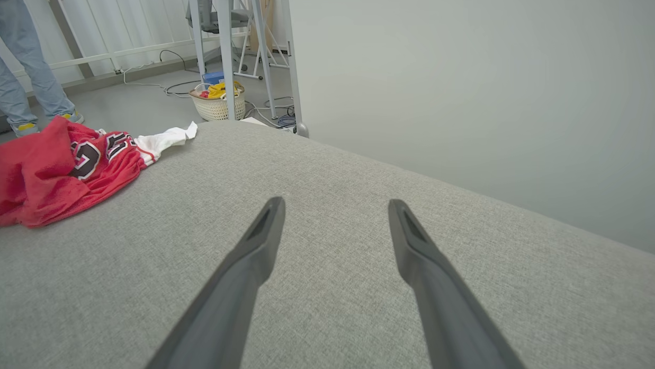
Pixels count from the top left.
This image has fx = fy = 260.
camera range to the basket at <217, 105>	135.3 centimeters
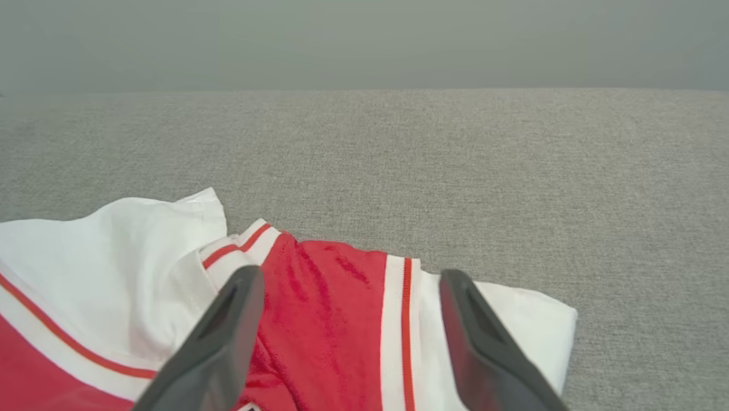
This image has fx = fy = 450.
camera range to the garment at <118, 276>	20.0 centimeters
